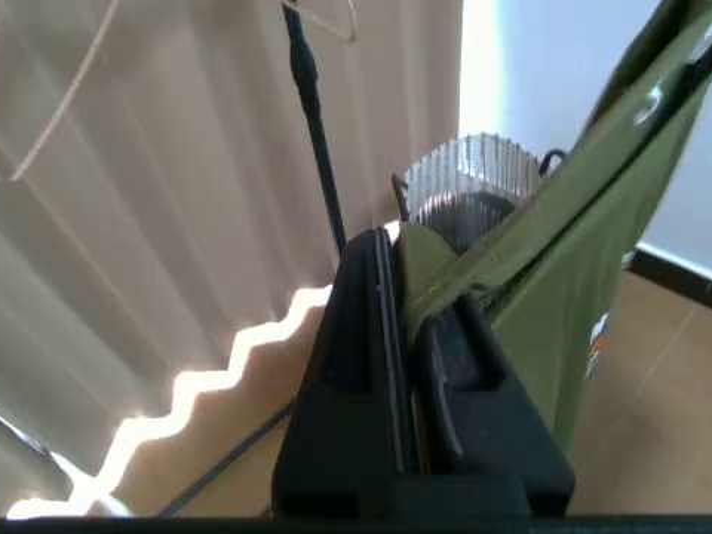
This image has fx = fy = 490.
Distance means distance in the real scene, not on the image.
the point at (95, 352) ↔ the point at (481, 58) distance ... 121.7 cm
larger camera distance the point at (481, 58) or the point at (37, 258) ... the point at (481, 58)
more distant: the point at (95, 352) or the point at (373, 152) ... the point at (373, 152)
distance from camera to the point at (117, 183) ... 86.1 cm
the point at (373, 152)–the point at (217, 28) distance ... 54.0 cm
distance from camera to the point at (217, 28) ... 86.1 cm
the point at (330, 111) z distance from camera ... 113.2 cm
